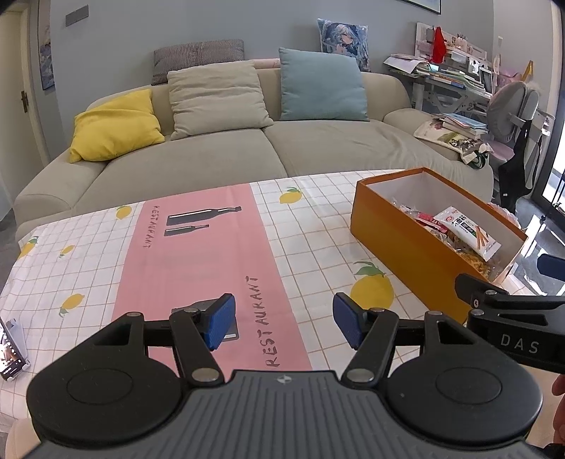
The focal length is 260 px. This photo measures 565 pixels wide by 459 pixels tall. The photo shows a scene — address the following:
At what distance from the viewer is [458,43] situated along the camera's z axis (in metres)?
1.217

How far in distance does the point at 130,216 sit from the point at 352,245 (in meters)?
0.548

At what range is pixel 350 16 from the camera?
47.61 inches

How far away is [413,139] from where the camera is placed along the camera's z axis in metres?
1.063

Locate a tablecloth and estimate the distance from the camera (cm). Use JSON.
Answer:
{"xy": [198, 268], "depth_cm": 46.3}

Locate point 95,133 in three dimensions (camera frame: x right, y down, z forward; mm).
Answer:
(-836, -450, 873)

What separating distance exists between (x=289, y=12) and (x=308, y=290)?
1597mm

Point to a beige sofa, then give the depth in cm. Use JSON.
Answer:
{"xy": [219, 155], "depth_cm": 86.2}

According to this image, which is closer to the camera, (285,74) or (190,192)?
(190,192)

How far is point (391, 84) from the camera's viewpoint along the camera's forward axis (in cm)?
137.6

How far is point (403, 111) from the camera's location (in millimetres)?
1362

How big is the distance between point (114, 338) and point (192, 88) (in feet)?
4.198

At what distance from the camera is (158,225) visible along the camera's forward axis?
57.1cm

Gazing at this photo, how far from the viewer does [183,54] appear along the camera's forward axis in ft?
3.616

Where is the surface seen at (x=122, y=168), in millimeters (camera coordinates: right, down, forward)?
(-622, -259, 847)

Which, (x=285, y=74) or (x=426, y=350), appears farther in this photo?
(x=285, y=74)

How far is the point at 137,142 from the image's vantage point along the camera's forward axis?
3.163 ft

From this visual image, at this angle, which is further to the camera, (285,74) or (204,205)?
(285,74)

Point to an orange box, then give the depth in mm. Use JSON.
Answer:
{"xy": [396, 240], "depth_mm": 425}

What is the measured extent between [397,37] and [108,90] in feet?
6.352
